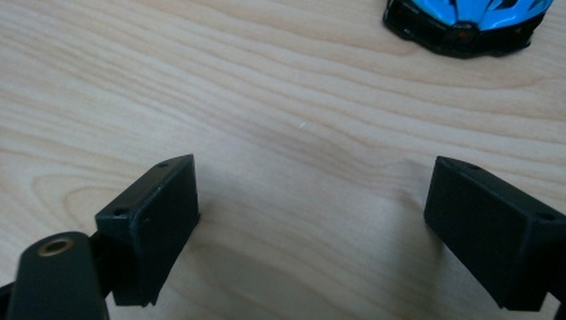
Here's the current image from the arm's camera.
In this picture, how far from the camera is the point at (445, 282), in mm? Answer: roughly 90 millimetres
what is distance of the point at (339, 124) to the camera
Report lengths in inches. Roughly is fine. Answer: roughly 5 inches
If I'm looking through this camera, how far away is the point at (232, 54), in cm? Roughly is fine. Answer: roughly 14 centimetres
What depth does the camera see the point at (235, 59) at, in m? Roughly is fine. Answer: roughly 0.14 metres
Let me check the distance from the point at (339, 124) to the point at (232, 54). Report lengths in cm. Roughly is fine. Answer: roughly 6 centimetres
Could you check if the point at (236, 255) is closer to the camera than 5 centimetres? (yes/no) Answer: no
